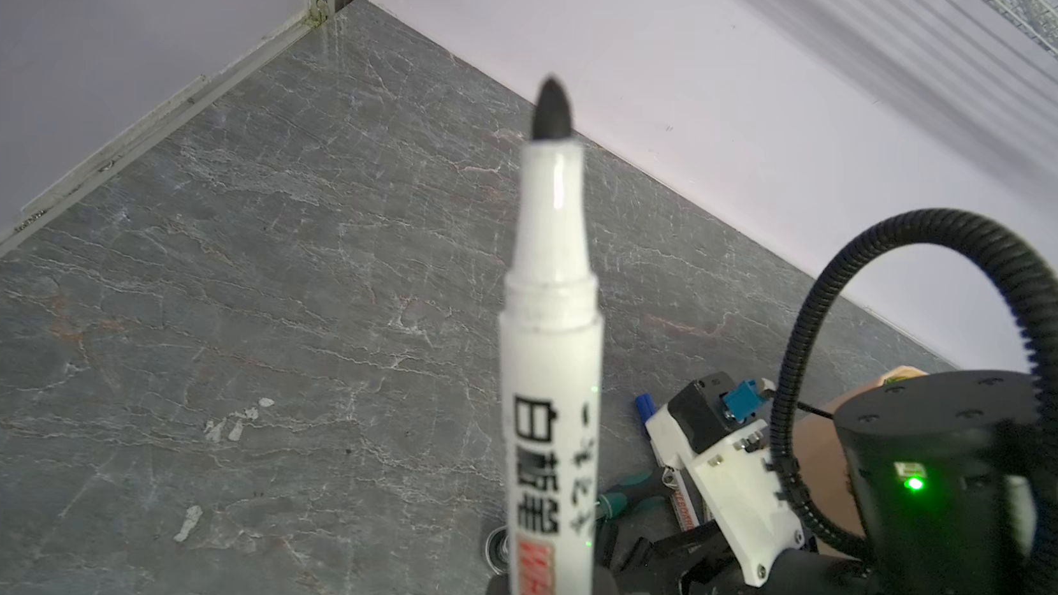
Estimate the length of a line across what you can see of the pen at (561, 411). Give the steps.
Real size ≈ 1.3 cm
Edges: (501, 411), (600, 411)
Size in pixels = 600 - 501 = 99 px
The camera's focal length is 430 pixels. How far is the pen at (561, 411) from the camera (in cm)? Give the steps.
Distance from the camera = focal length · real size / size in pixels = 430 · 1.3 / 99 = 5.6 cm
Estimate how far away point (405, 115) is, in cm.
41.2
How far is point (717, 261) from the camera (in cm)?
49.4
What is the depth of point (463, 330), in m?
0.336
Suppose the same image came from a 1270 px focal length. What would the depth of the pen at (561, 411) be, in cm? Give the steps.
Distance from the camera = focal length · real size / size in pixels = 1270 · 1.3 / 99 = 16.7 cm
